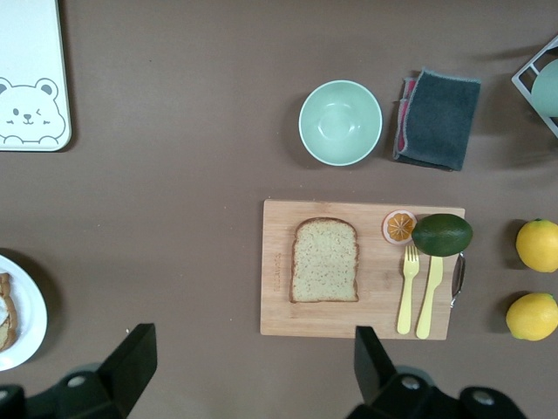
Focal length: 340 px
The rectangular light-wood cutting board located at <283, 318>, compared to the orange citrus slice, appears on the left side in the image.
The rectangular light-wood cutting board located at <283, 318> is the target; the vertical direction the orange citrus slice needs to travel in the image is down.
